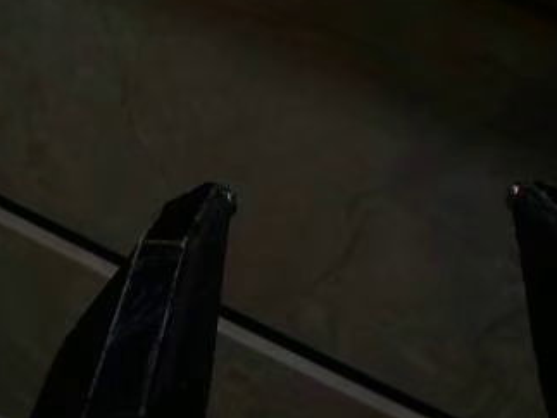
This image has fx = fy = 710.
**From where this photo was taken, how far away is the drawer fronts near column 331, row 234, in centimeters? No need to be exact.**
24 centimeters

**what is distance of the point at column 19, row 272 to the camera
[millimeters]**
344 millimeters

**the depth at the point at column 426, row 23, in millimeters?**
172 millimeters

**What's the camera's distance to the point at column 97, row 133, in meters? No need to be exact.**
0.26 meters

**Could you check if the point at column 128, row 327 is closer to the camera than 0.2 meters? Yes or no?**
Yes

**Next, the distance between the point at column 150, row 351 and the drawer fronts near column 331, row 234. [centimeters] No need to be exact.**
16 centimeters

